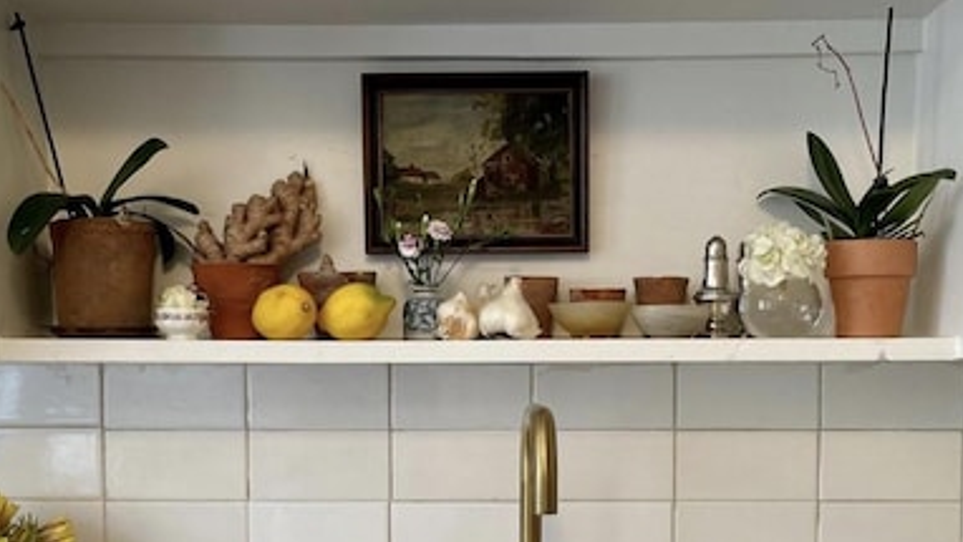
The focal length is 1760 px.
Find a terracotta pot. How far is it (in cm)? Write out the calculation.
Pixel: (104, 276)
Edge pixels: (99, 218), (107, 334)
Apparent size = √((107 − 99)² + (334 − 218)²) = 116 px
Actual size ≈ 11.4 cm
Distance = focal length × actual size ÷ apparent size = 1760 × 11.4 ÷ 116 = 173.0 cm
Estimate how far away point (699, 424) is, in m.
1.839
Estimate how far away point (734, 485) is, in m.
1.845
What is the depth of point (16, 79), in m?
1.778
